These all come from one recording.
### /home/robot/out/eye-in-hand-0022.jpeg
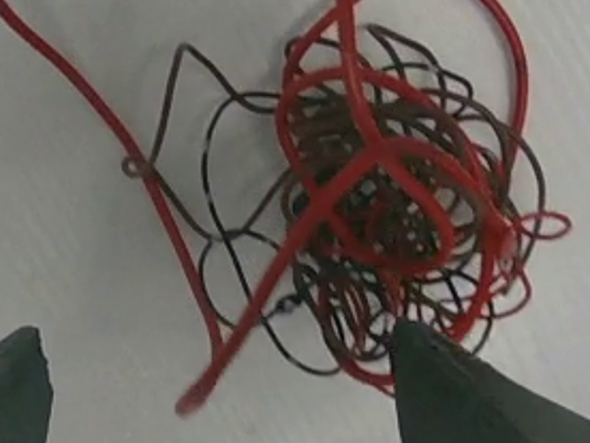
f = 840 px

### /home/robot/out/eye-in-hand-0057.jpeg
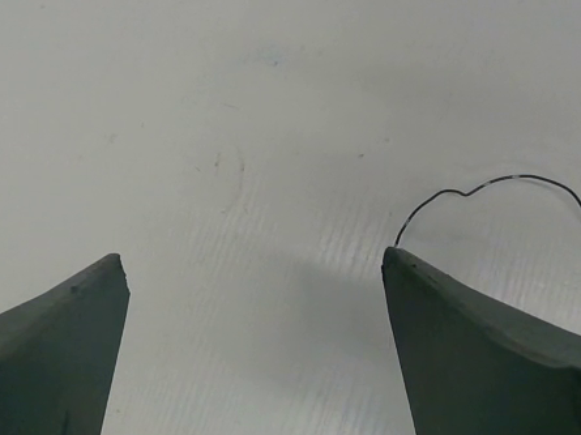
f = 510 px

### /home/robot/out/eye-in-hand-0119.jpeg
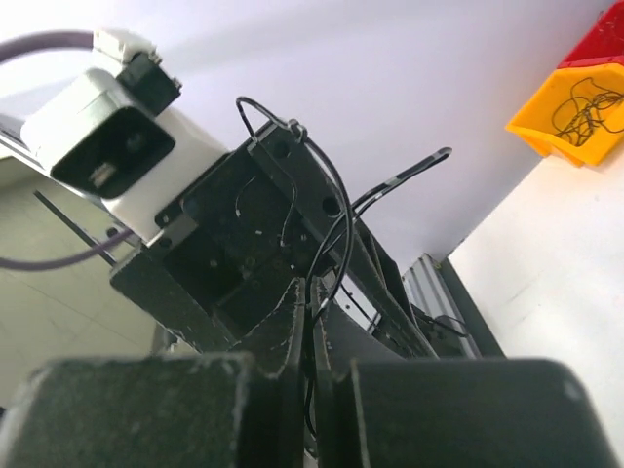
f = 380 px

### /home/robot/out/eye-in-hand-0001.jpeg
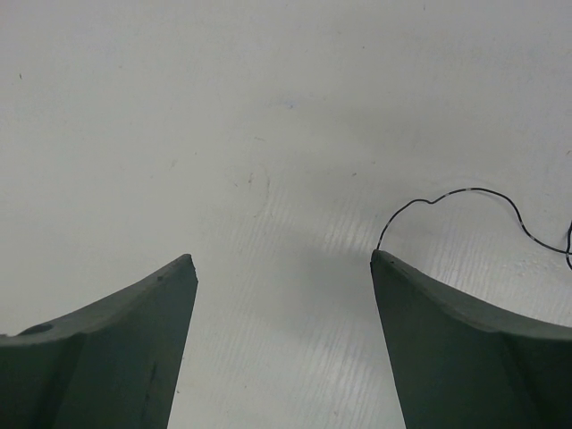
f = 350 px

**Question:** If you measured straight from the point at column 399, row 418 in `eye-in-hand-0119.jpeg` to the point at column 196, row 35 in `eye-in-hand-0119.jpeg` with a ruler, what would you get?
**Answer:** I'd say 30.5 inches.

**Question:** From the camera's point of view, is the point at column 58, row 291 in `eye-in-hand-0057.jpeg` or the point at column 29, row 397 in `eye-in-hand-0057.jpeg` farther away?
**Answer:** I think the point at column 58, row 291 in `eye-in-hand-0057.jpeg`.

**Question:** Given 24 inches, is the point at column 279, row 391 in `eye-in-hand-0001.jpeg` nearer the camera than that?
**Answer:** yes

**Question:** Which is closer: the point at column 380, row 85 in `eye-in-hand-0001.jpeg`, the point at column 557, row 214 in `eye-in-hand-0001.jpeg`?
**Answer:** The point at column 557, row 214 in `eye-in-hand-0001.jpeg` is in front.

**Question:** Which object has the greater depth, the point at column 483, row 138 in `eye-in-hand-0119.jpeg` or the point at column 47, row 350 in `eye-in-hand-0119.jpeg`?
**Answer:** Probably the point at column 47, row 350 in `eye-in-hand-0119.jpeg`.

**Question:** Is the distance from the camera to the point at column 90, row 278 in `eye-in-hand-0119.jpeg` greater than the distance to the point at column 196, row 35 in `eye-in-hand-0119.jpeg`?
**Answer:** yes

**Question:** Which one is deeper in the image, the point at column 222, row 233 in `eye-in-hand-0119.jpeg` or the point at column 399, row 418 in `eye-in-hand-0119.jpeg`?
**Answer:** Probably the point at column 222, row 233 in `eye-in-hand-0119.jpeg`.

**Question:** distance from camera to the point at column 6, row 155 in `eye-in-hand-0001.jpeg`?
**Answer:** The depth is 14.9 inches.

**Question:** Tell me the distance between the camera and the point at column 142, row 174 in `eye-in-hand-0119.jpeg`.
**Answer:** It's roughly 6.4 inches from the lens.

